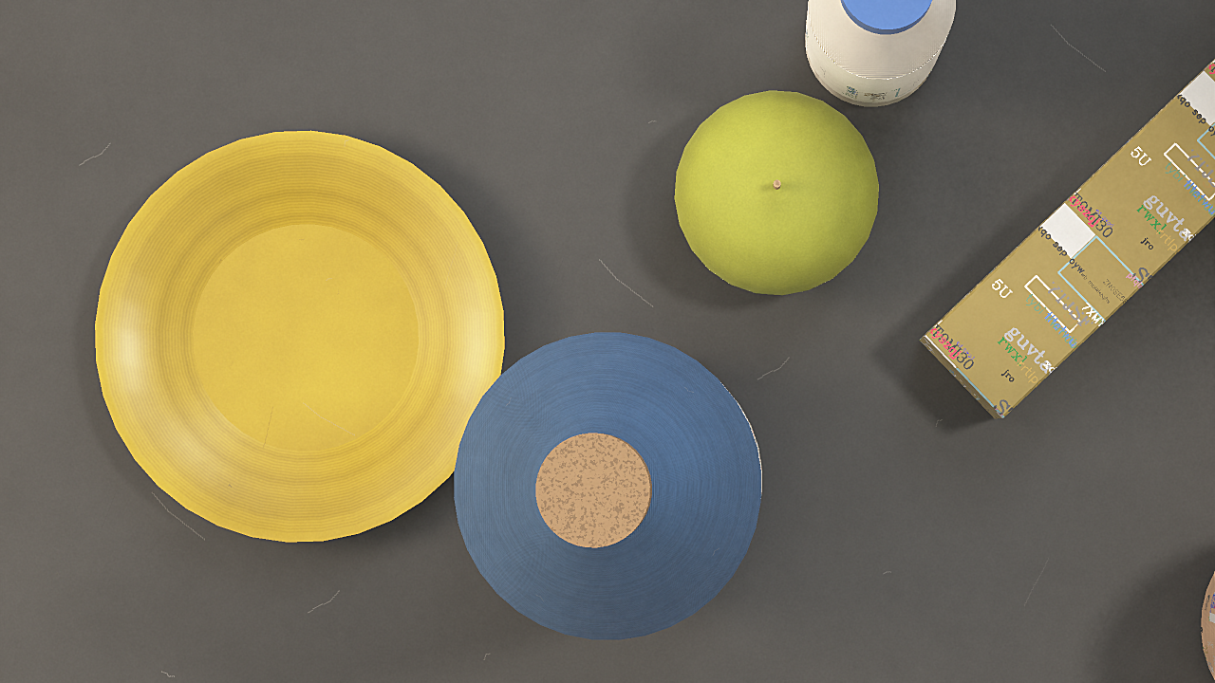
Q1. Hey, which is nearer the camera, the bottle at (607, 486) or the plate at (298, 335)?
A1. The bottle, by the look of it.

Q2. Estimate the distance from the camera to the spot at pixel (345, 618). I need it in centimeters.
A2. Close to 116.9 centimeters.

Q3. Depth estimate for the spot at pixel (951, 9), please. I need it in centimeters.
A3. I'd say 105.6 centimeters.

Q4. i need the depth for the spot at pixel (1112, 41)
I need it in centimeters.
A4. Approximately 116.2 centimeters.

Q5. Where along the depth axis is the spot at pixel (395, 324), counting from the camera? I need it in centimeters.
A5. Approximately 116.7 centimeters.

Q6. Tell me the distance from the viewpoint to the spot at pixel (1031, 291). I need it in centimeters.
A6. It's 111.7 centimeters away.

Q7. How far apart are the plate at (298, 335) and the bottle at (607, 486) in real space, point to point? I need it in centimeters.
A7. ~33.5 centimeters

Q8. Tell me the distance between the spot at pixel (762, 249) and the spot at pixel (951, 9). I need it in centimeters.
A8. It comes to 10.8 centimeters.

